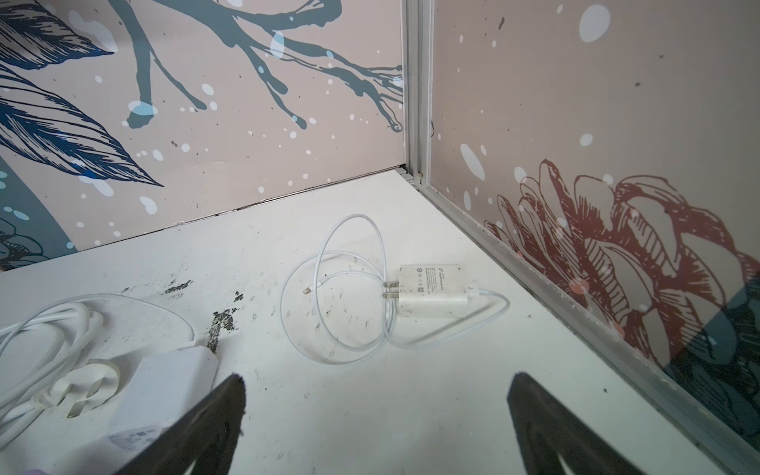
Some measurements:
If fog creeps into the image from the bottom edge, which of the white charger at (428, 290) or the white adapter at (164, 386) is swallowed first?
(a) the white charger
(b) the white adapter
b
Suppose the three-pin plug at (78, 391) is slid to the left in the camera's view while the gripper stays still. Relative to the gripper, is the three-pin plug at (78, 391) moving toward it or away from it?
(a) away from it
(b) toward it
a
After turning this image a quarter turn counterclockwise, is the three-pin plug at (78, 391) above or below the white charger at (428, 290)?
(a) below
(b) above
a
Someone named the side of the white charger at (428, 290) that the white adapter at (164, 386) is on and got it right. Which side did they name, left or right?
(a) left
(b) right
a
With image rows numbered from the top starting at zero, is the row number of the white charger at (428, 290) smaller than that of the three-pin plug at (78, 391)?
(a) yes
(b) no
a
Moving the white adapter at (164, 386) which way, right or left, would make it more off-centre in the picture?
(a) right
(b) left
b
